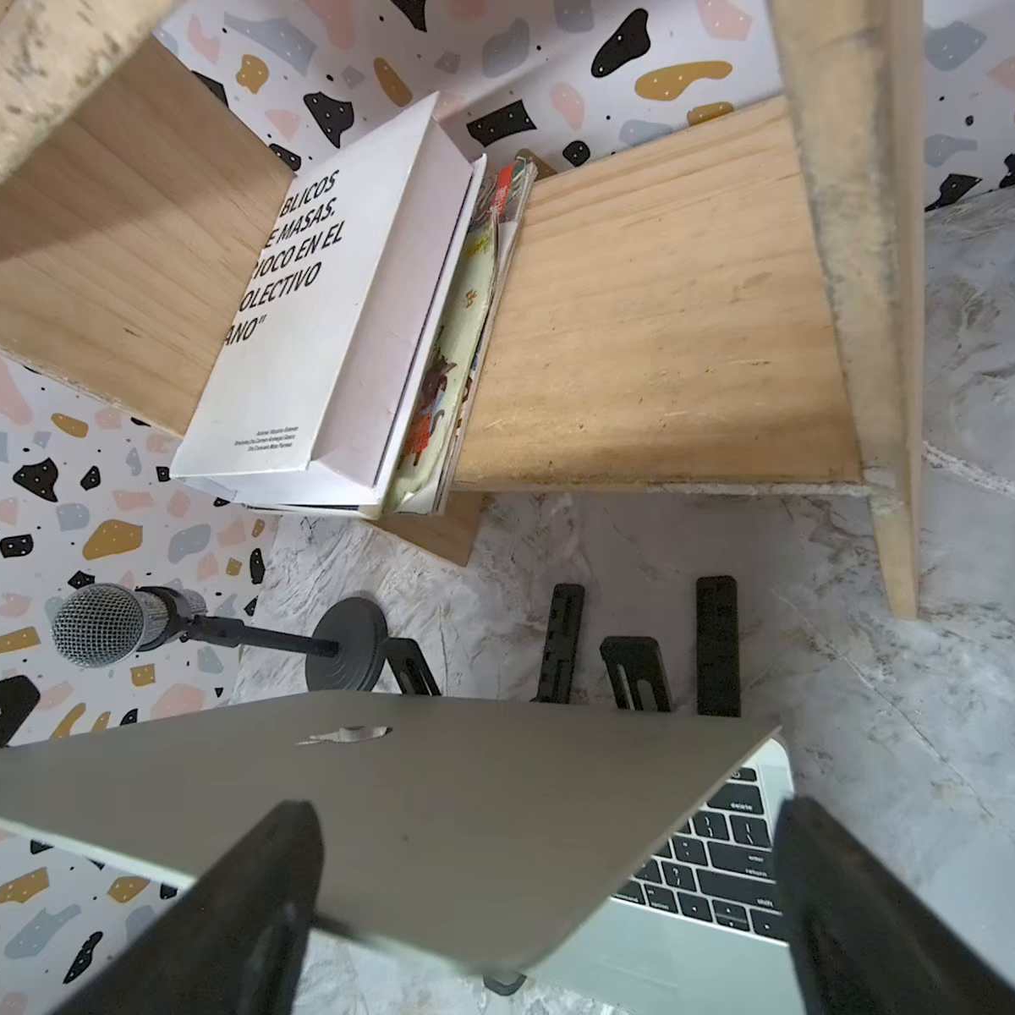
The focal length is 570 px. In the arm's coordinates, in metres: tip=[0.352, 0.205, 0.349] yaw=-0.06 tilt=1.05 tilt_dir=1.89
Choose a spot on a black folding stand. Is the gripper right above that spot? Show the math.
Black folding stand: at (628, 653)
Going straight down, the gripper lands at: (643, 827)
Offset right in the image ≈ -0.060 m
Offset up in the image ≈ 0.068 m
Image right, in the arm's axes = (cos(yaw), sin(yaw)) = (cos(-0.06), sin(-0.06)) = (0.998, -0.060)
Image up, in the arm's axes = (-sin(yaw), cos(yaw)) = (0.060, 0.998)
Move = offset right × image right + offset up × image up = -0.060 × (0.998, -0.060) + 0.068 × (0.060, 0.998) = (-0.056, 0.071) m
New position = tip + move = (0.352, 0.205) + (-0.056, 0.071) = (0.296, 0.276) m
Distance to move = √((-0.056)² + 0.071²) = 0.090 m
Lined up (within 0.02 m)? 0.090 ≥ 0.02, so no
